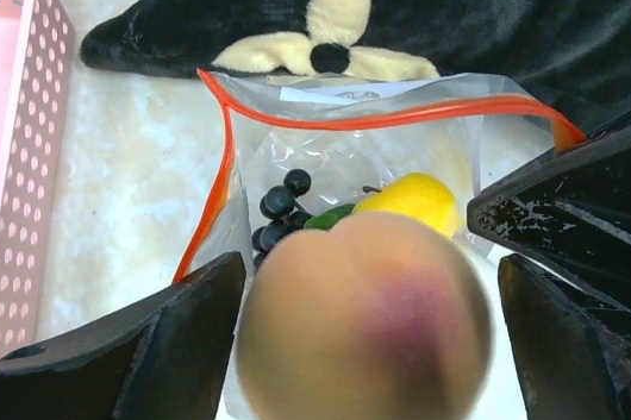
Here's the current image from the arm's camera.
the bag seen at (x=351, y=155) forward offset from the jaw tips along the approach axis: 17.5 cm
the pink basket seen at (x=27, y=32) axial distance ahead of gripper: 15.8 cm
hand lateral shift for the bag seen at (x=351, y=155): 1.6 cm to the left
L/R of the pink basket seen at (x=27, y=32) w.r.t. gripper: left
